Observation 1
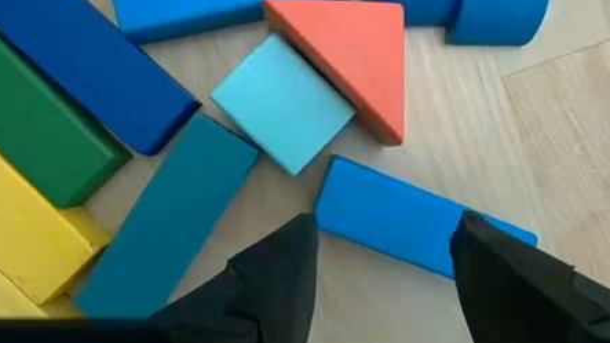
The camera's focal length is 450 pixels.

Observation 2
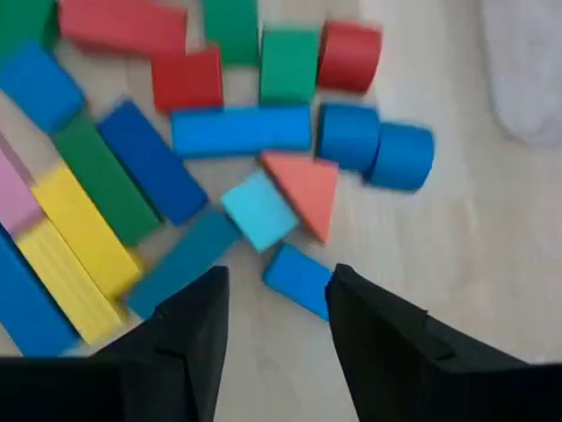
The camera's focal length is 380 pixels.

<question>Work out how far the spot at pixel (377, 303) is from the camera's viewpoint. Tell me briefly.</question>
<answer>Maybe 8.2 centimetres.</answer>
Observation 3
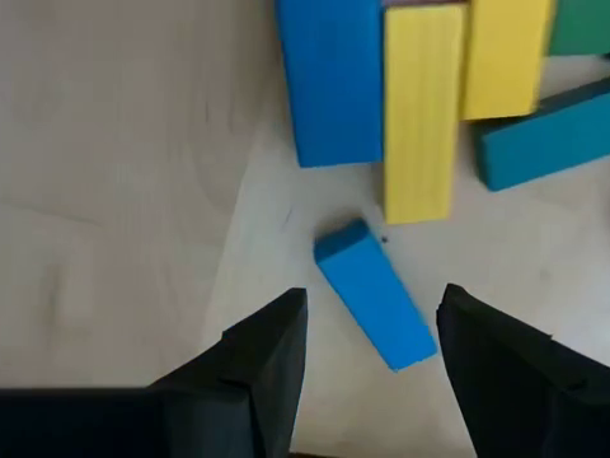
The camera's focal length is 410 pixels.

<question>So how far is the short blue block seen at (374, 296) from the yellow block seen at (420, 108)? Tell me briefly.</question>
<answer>7.6 centimetres</answer>
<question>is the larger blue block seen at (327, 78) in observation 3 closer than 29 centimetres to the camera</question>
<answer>Yes</answer>
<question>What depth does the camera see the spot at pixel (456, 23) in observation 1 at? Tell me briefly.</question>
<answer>Roughly 14.4 centimetres from the viewpoint.</answer>
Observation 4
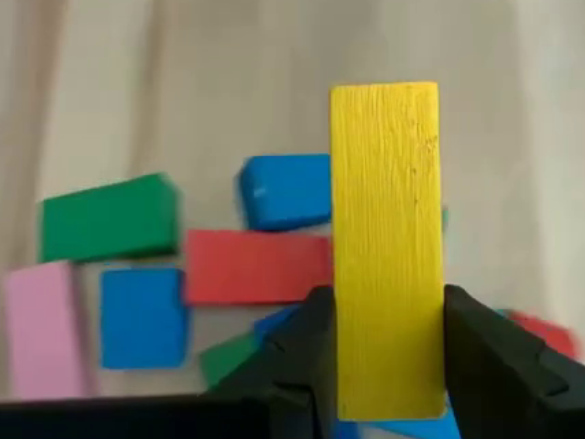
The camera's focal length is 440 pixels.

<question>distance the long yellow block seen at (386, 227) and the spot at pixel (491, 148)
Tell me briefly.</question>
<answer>14.8 centimetres or so.</answer>
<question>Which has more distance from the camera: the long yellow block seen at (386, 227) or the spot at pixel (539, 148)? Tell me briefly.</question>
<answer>The spot at pixel (539, 148) is deeper.</answer>
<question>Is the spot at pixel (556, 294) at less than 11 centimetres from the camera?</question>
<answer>No</answer>
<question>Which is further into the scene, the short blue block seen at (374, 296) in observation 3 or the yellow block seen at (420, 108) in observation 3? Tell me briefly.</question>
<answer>Probably the short blue block.</answer>
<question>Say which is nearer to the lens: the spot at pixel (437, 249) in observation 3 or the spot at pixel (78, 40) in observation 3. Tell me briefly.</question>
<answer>I'd say the spot at pixel (78, 40) in observation 3.</answer>
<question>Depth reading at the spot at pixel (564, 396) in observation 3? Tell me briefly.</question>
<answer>Roughly 5.4 centimetres from the viewpoint.</answer>
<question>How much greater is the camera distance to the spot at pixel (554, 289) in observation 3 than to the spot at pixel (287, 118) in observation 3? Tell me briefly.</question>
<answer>Looks like 4.0 centimetres.</answer>
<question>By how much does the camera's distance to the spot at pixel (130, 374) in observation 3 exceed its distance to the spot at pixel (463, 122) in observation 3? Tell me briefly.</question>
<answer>That's about 5.8 centimetres.</answer>
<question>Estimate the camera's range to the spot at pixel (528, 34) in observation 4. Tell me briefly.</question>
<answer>Its depth is about 23.2 centimetres.</answer>
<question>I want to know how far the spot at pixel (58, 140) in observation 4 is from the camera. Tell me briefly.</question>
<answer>22.2 centimetres, roughly.</answer>
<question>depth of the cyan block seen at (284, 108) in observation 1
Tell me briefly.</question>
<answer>About 14.1 centimetres.</answer>
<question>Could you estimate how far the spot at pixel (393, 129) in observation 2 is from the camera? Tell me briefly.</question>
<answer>Approximately 21.0 centimetres.</answer>
